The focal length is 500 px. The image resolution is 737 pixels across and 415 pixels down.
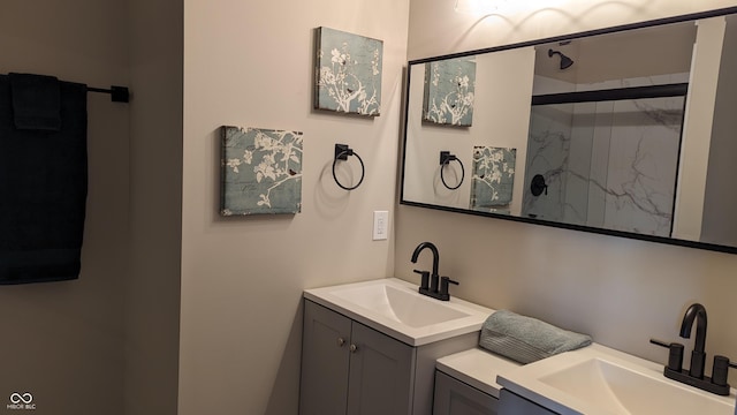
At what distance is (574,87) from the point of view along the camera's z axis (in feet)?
5.58

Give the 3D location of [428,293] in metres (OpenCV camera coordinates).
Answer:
(0.26, 0.37, 2.13)

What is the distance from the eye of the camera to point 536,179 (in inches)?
71.7

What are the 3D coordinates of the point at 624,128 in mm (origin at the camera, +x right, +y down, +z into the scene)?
(796, -245, 1557)

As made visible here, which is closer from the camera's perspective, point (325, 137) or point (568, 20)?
point (568, 20)

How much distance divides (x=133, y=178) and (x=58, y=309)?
2.20ft

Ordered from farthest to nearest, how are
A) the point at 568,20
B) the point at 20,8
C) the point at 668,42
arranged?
the point at 20,8
the point at 568,20
the point at 668,42

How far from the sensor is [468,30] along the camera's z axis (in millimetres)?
2082

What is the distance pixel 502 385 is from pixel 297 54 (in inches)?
55.8

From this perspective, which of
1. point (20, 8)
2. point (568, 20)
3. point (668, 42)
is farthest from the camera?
point (20, 8)

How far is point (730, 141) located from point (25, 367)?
2776 mm

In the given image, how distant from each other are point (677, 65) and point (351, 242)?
54.8 inches

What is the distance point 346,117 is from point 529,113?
0.76m

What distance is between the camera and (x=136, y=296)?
2264 mm

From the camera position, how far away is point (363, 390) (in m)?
1.83

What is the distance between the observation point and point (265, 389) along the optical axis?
2.06 meters

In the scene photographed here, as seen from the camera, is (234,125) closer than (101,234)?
Yes

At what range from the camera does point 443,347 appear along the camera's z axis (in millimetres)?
1708

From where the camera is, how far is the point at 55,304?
224cm

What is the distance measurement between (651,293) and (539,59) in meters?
0.87

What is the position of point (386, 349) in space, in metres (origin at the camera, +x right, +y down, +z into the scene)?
(0.06, 0.49, 1.72)

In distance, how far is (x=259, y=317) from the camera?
201 cm

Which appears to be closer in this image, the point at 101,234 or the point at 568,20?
the point at 568,20
